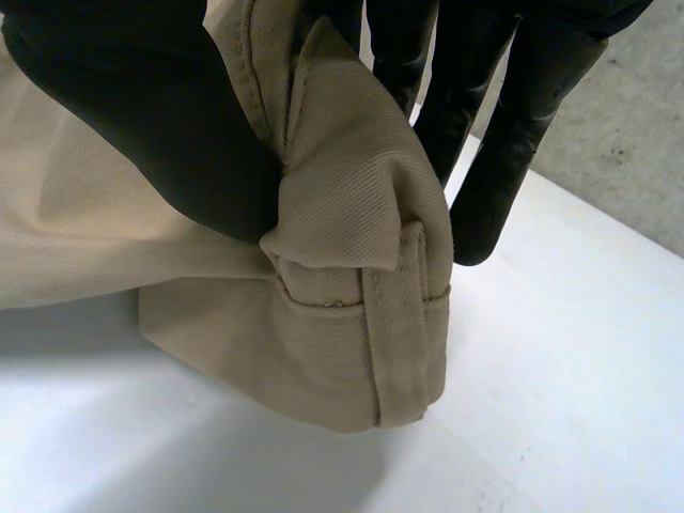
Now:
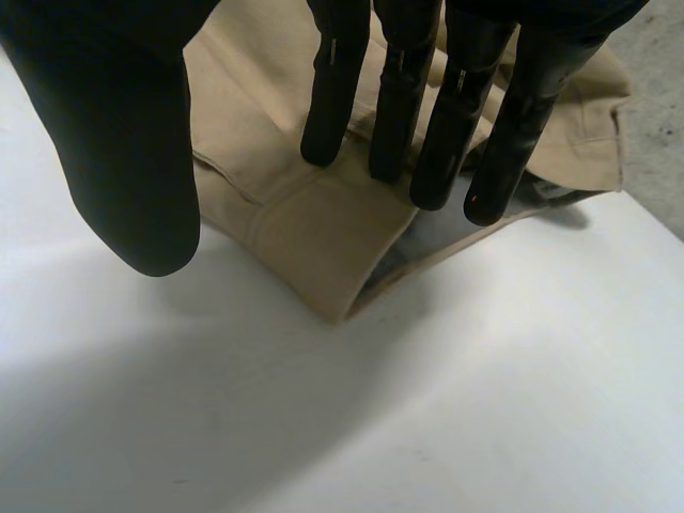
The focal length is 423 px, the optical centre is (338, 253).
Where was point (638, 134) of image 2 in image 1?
[594, 157]
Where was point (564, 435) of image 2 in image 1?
out of view
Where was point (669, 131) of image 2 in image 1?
[621, 151]
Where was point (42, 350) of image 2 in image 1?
out of view
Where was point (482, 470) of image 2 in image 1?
out of view
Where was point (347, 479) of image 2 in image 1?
out of view
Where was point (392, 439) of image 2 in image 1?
out of view
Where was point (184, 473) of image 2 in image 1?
out of view
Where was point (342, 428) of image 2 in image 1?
out of view
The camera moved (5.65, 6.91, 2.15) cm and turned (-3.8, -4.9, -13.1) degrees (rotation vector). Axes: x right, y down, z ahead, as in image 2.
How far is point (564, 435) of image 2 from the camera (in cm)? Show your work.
Same point in image 1: out of view, so can't triangulate
Depth by eye ≈ 16.1 cm
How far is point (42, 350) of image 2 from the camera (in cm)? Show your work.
Same point in image 1: out of view, so can't triangulate
Depth by eye ≈ 10.0 cm
